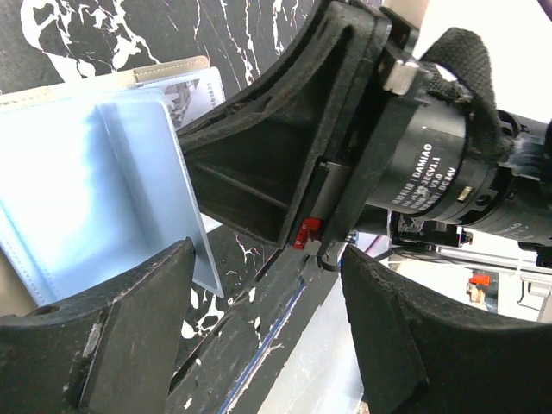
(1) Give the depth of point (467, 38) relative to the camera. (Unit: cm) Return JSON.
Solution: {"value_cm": 10.4}
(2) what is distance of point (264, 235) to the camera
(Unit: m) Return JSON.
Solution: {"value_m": 0.157}
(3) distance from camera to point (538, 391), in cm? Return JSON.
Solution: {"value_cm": 4.4}
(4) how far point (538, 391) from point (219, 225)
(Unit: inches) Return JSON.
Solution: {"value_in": 7.6}
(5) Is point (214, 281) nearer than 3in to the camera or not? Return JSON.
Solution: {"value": false}
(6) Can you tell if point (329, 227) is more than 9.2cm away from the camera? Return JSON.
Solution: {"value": true}
